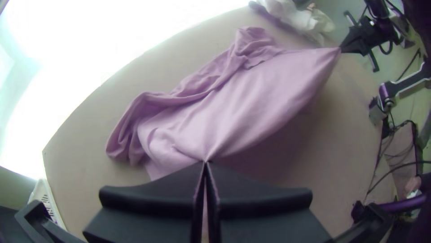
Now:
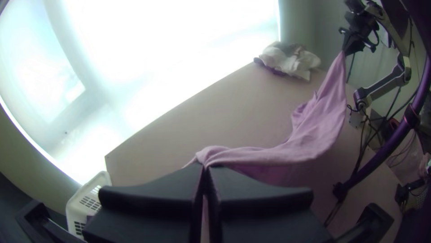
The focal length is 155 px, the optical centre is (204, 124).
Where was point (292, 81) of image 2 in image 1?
[303, 41]
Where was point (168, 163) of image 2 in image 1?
[115, 172]
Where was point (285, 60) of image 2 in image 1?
[296, 12]
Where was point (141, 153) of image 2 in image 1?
[78, 150]
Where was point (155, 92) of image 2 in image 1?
[98, 45]
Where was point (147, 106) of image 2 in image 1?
[89, 66]
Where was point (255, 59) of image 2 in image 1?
[251, 3]
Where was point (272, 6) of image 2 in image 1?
out of view
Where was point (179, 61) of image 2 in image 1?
out of view
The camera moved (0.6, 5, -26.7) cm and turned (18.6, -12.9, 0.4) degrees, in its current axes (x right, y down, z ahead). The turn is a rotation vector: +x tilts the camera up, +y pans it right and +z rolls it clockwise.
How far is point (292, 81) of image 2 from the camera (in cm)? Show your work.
Same point in image 1: (303, 41)
Lens distortion: too large to triangulate
Depth ≈ 66.8 cm
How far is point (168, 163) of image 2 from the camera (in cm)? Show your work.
Same point in image 1: (115, 172)
Lens distortion: too large to triangulate
Depth ≈ 52.7 cm
